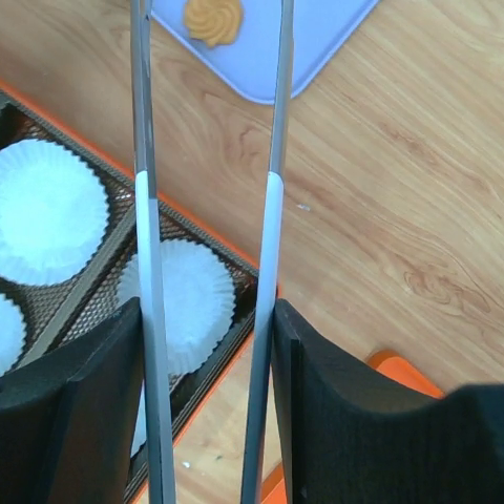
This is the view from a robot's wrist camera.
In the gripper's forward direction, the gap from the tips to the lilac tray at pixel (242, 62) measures 9.2 in.
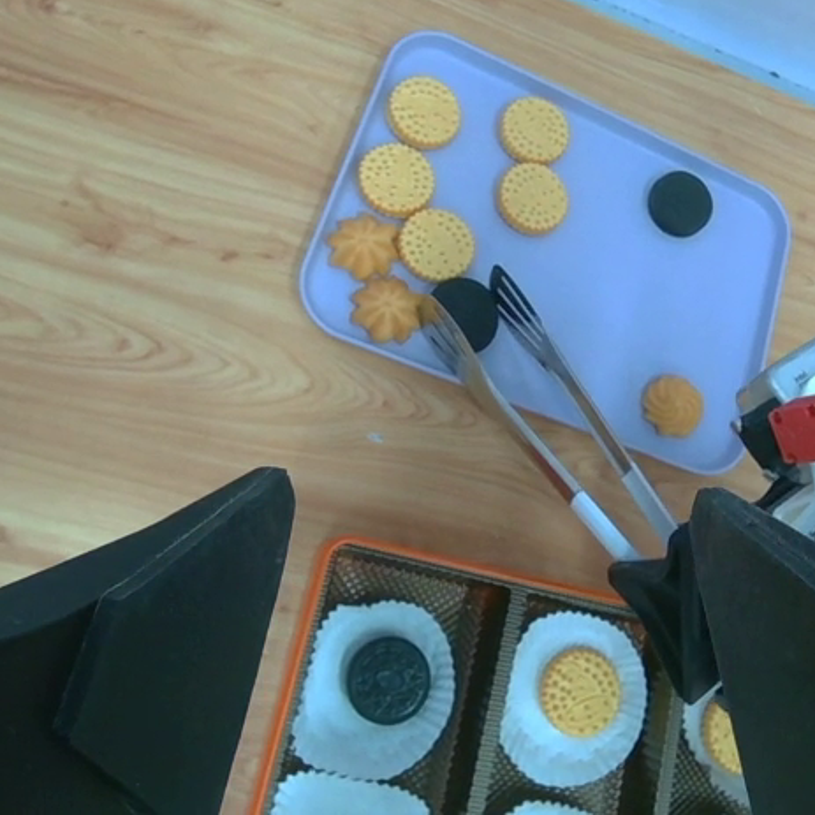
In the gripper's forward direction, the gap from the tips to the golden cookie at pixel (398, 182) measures 12.7 in.
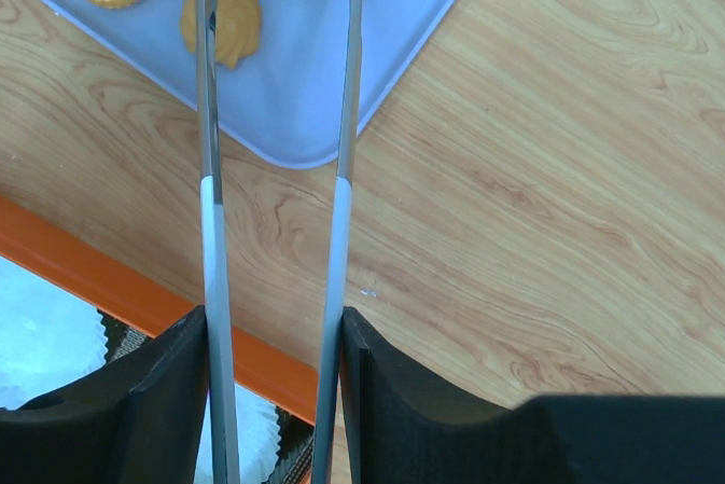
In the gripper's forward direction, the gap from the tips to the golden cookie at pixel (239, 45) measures 5.9 in.
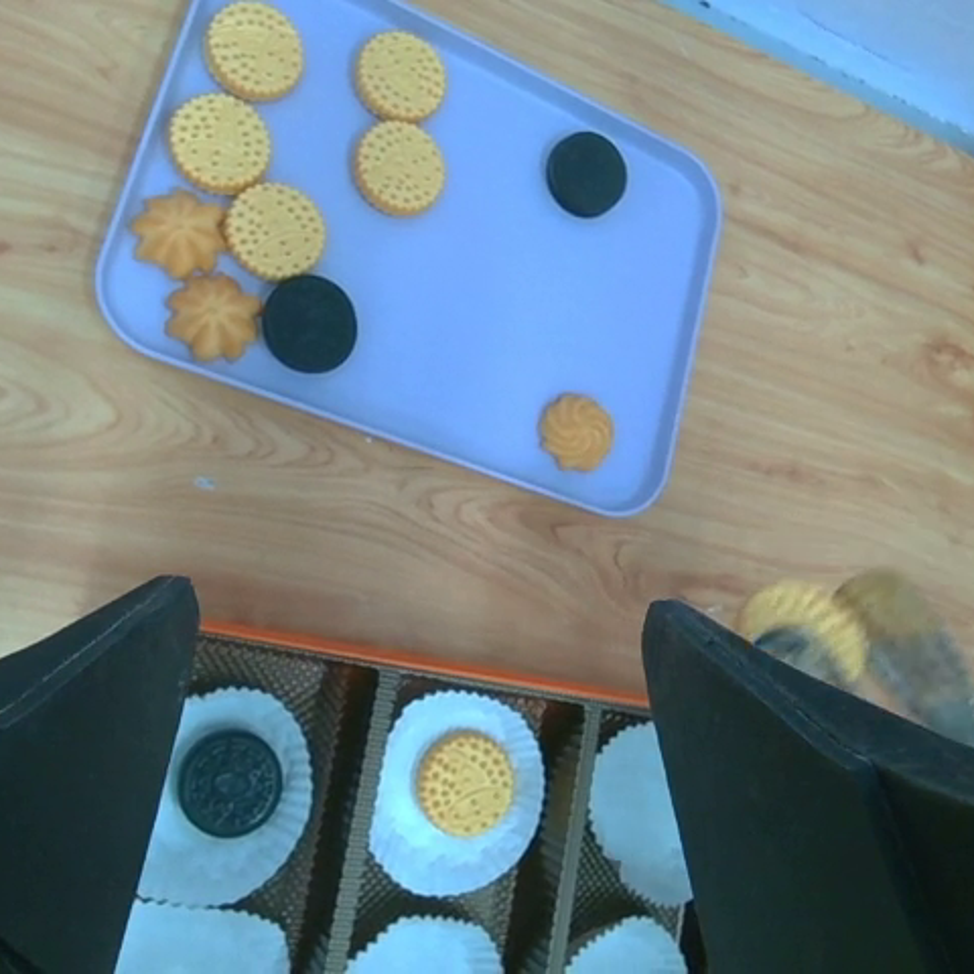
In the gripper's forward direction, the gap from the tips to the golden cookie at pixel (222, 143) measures 12.1 in.
